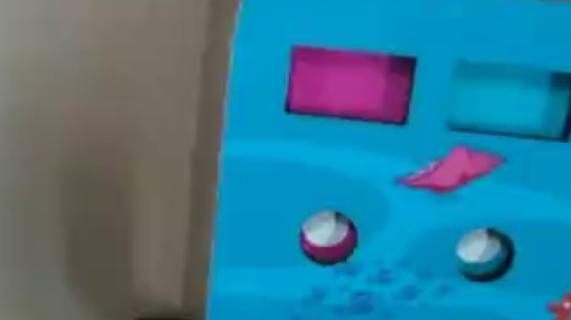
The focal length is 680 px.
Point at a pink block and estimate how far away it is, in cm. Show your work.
Position in the image: (333, 84)
Edge pixels: (289, 78), (412, 90)
Apparent size = sqrt((412 - 289)**2 + (90 - 78)**2) = 124 px
Physical size ~ 2.5 cm
Distance from the camera = focal length * physical size / apparent size = 680 * 2.5 / 124 = 13.7 cm
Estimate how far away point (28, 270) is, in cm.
15.5
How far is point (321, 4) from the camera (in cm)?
13.1
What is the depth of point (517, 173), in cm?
13.6
